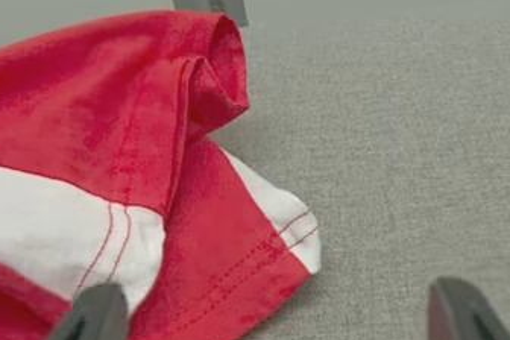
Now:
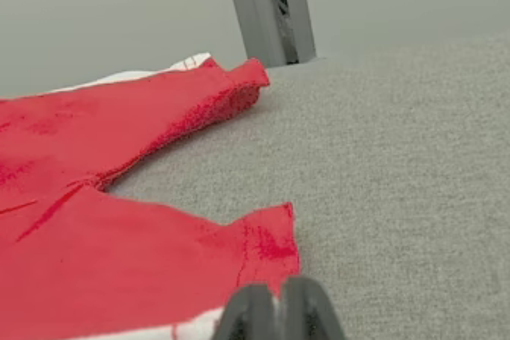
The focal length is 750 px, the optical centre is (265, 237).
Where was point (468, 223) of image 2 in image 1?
[371, 172]
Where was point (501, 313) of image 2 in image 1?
[394, 248]
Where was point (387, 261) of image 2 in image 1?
hidden
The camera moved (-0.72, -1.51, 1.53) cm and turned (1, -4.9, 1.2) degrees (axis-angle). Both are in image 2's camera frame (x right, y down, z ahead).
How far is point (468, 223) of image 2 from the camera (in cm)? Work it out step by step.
Same point in image 1: (371, 172)
Lens distortion: small
Without the rotation = (371, 172) rotated by (-1, 4.9, -1.2) degrees = (436, 181)
Disparity in y = 181 - 223 = -42 px
Pixels from centre = 181 - 237 = -56 px
Depth = (focal length * move down - pixels from centre * move ahead) / disparity = (750 * (-1.51) - (-56) * 1.53) / (-42) = (-1132.5 - (-85.68)) / (-42) = -1046.82 / (-42) = 24.9 cm
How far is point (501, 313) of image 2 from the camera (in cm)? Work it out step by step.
Same point in image 1: (394, 248)
Lens distortion: small
Without the rotation = (394, 248) rotated by (-1, 4.9, -1.2) degrees = (462, 258)
Disparity in y = 258 - 313 = -55 px
Pixels from centre = 258 - 237 = 21 px
Depth = (focal length * move down - pixels from centre * move ahead) / disparity = (750 * (-1.51) - 21 * 1.53) / (-55) = (-1132.5 - 32.13) / (-55) = -1164.63 / (-55) = 21.2 cm
